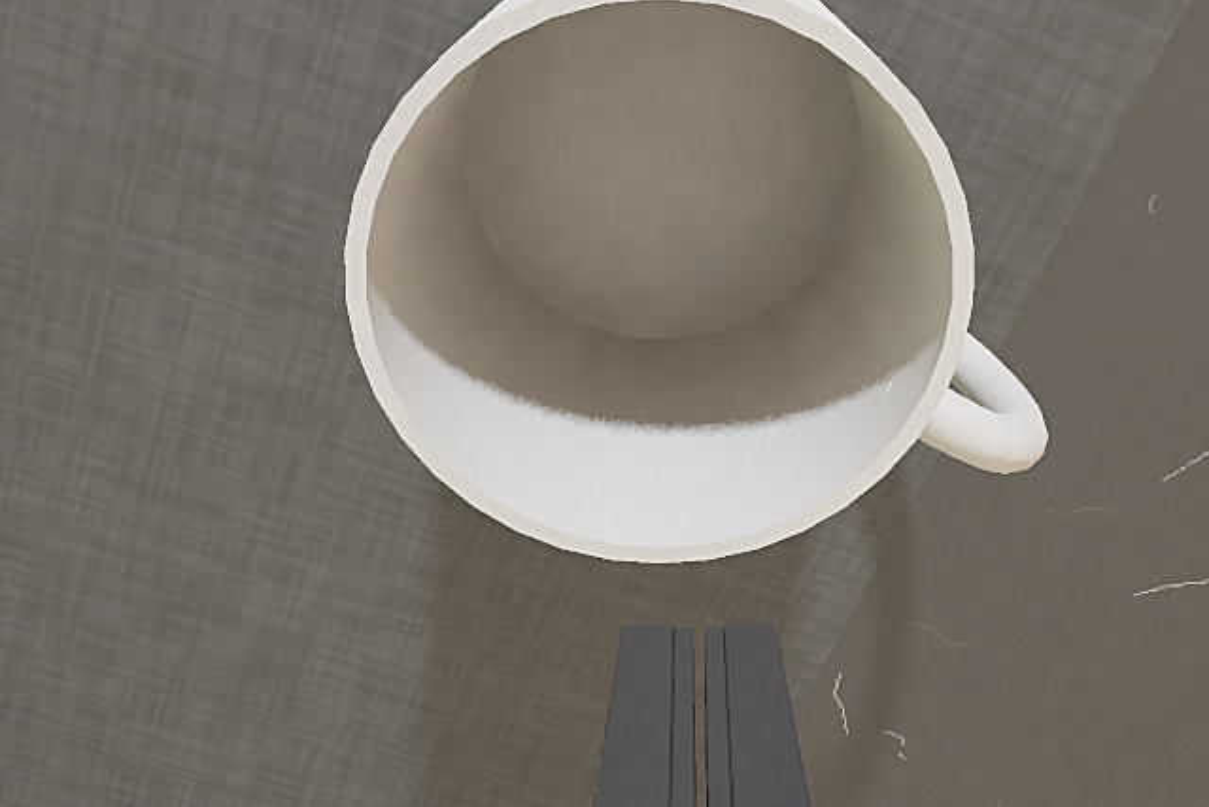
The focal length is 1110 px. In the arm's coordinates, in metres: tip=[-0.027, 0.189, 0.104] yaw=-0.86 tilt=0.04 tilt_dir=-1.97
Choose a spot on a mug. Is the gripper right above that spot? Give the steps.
Mug: at (671, 263)
Where the gripper would land: (681, 242)
Gap right in the picture ≈ -0.002 m
Gap up in the picture ≈ -0.005 m
Picture right, in the arm's axes = (cos(yaw), sin(yaw)) = (cos(-0.86), sin(-0.86)) = (0.652, -0.758)
Picture up, in the arm's axes = (-sin(yaw), cos(yaw)) = (0.758, 0.652)
Move = gap right * picture right + gap up * picture up = -0.002 * (0.652, -0.758) + (-0.005) * (0.758, 0.652) = (-0.005, -0.002) m
New position = tip + move = (-0.027, 0.189) + (-0.005, -0.002) = (-0.032, 0.187) m
Distance to move = sqrt((-0.005)^2 + (-0.002)^2) = 0.005 m
Lined up (within 0.02 m)? 0.005 < 0.02, so yes
